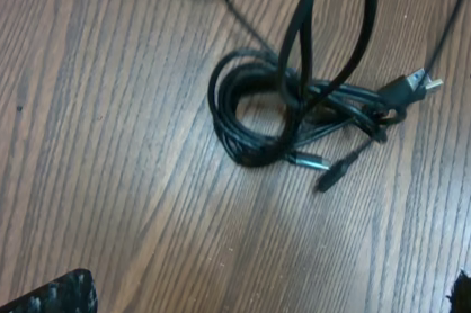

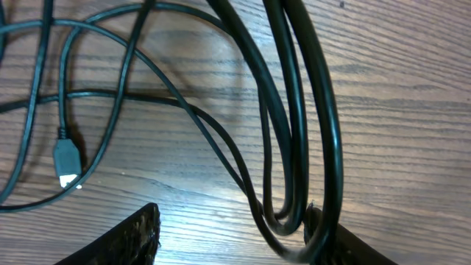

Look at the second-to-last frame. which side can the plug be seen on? right
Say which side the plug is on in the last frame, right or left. left
